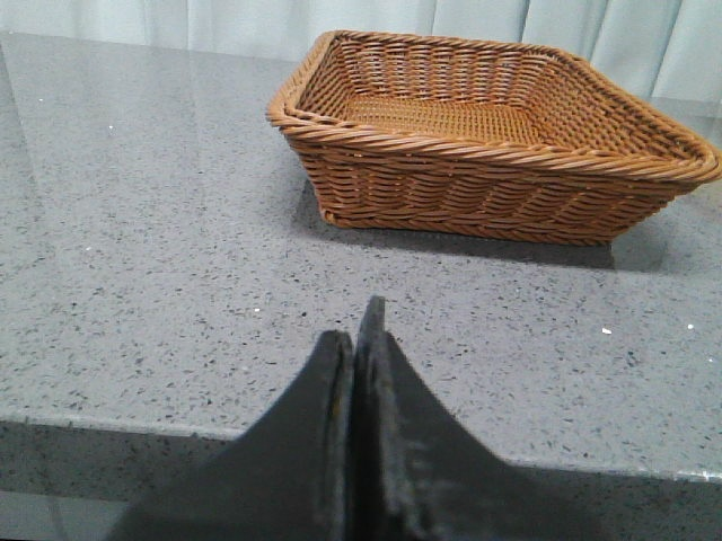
> Quick one: depth of the brown basket located at [498, 168]? Measure in centimeters.
Approximately 27.0 cm
> the depth at pixel [450, 212]? Measure in centimeters.
Approximately 30.5 cm
> How far do you reckon pixel [643, 141] is from the brown basket located at [498, 168]? Measure in centimeters.
Approximately 14.3 cm
> distance from camera to pixel [100, 429]? Measure in centimeters.
Approximately 18.3 cm
> i need the depth for pixel [19, 299]
Measure in centimeters.
Approximately 23.8 cm
> How far back from the lens is pixel [236, 156]? Measure in centimeters.
Approximately 40.8 cm
> How distant is pixel [460, 486] from pixel [19, 299]? Measure in centimeters.
Approximately 23.8 cm
